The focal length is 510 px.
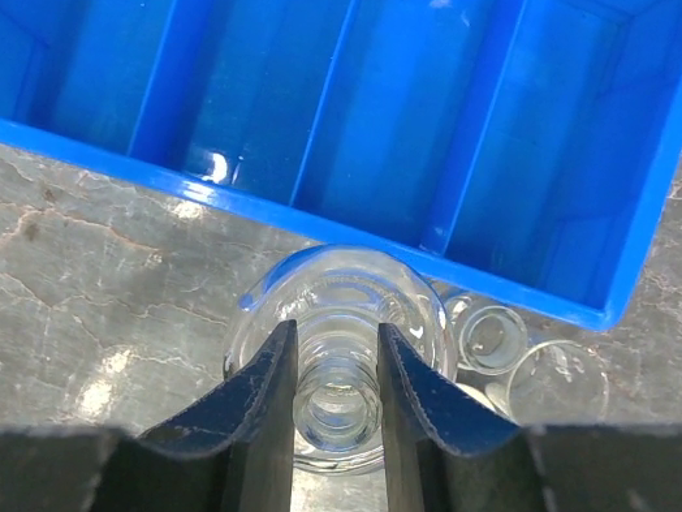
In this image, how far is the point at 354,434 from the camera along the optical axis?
148mm

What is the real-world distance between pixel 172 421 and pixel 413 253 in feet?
0.559

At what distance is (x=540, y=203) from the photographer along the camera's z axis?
326mm

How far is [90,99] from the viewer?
30.1 centimetres

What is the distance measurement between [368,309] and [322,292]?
1.6 cm

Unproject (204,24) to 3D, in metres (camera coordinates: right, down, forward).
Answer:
(-0.080, -0.135, 0.298)

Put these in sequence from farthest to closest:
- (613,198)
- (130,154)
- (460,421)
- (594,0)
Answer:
(594,0)
(613,198)
(130,154)
(460,421)

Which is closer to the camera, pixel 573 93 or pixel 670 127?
pixel 670 127

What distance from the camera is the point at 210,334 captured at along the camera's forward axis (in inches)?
12.51

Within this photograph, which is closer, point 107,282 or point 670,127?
point 670,127

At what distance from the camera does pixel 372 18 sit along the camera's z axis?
1.018ft

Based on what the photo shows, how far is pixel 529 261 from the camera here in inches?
12.88

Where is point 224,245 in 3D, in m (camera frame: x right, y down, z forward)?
(-0.072, -0.006, 0.315)

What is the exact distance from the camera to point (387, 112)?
315 millimetres

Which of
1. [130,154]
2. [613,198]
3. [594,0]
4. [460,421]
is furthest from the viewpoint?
[594,0]

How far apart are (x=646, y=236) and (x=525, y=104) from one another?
0.118 metres

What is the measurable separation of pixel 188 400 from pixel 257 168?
0.151m

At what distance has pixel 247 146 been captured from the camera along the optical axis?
30.9 cm

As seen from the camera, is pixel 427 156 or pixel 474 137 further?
pixel 427 156

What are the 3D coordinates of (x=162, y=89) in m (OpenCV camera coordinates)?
(-0.092, -0.086, 0.262)

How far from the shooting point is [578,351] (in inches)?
13.31

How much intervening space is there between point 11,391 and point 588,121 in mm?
396

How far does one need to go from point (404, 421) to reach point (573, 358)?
29.8 cm
